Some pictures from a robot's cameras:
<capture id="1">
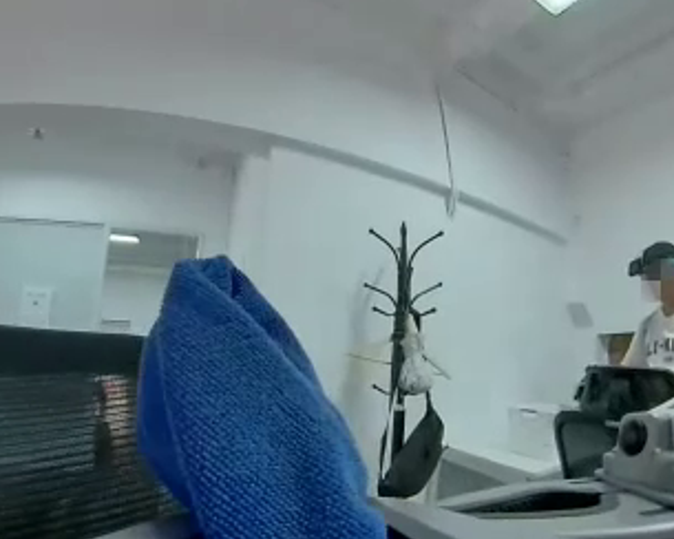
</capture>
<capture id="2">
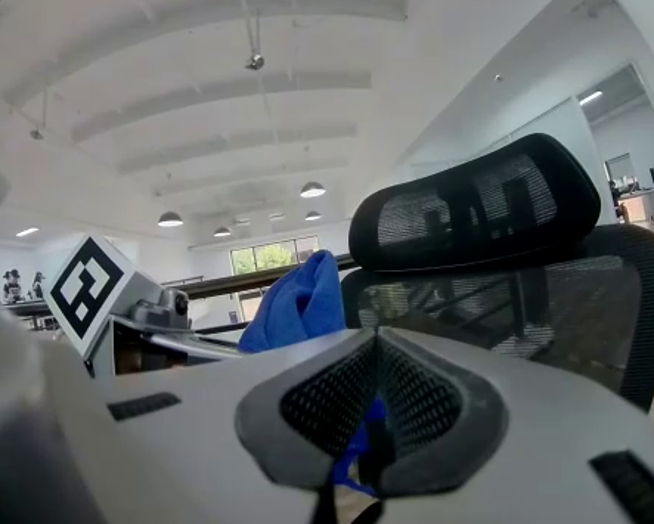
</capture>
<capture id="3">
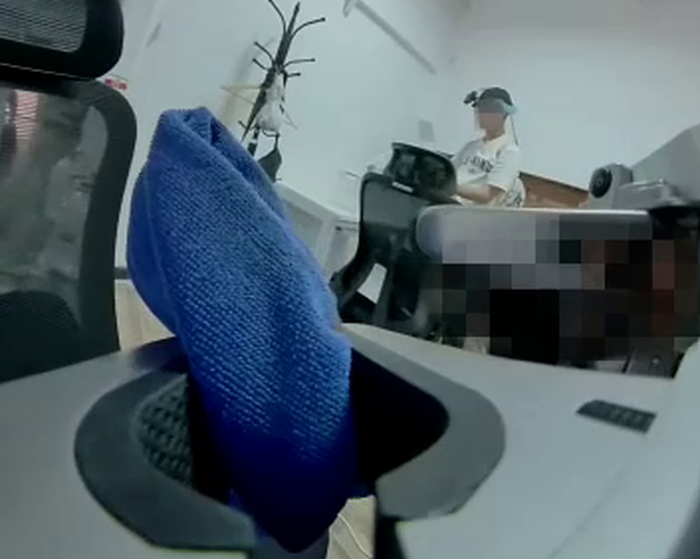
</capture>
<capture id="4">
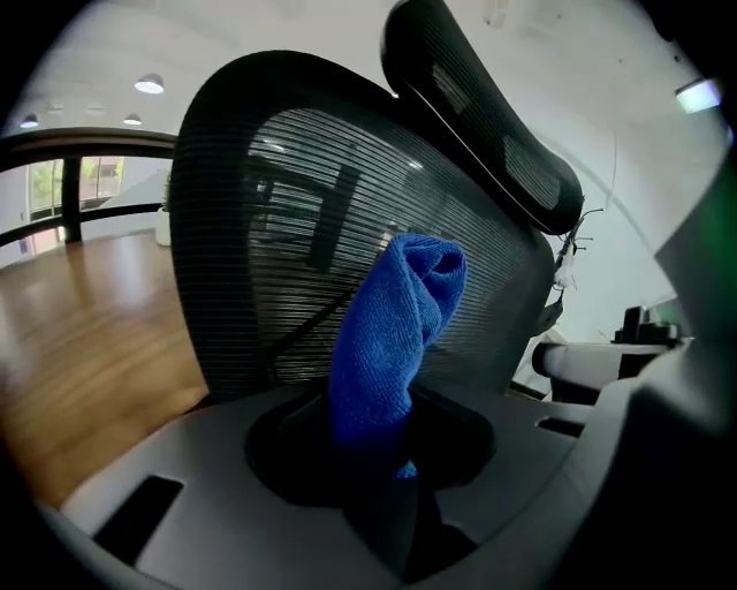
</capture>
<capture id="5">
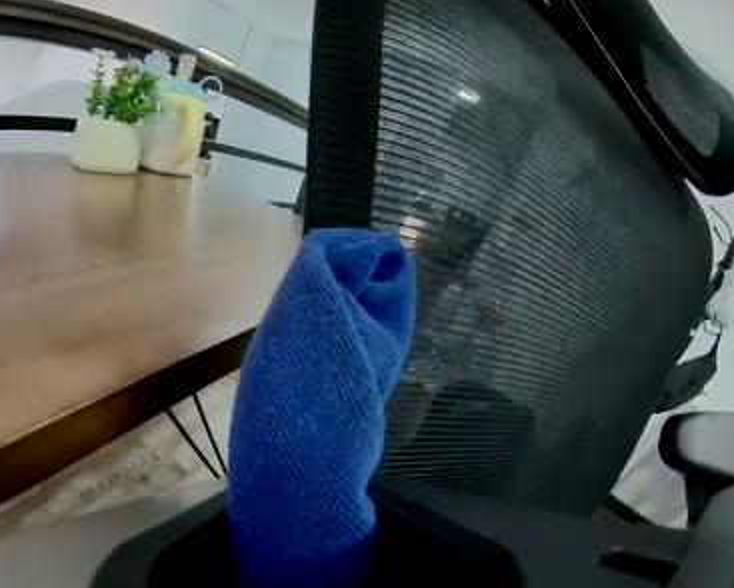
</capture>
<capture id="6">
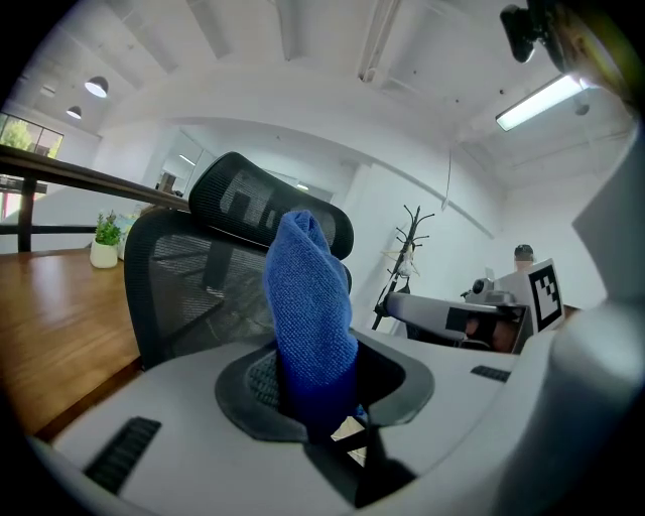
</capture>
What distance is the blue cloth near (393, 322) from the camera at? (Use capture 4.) 0.08m.
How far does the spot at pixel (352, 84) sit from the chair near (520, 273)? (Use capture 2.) 3.97m.
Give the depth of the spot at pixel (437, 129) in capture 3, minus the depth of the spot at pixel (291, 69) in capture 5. -0.74m.
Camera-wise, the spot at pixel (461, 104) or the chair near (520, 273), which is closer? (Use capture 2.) The chair near (520, 273).
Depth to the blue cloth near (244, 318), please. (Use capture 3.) 0.07m.
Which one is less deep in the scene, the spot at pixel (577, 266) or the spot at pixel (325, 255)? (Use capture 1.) The spot at pixel (325, 255).
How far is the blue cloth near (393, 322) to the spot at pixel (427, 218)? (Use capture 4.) 0.10m.
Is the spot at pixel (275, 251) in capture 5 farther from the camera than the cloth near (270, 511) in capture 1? Yes.
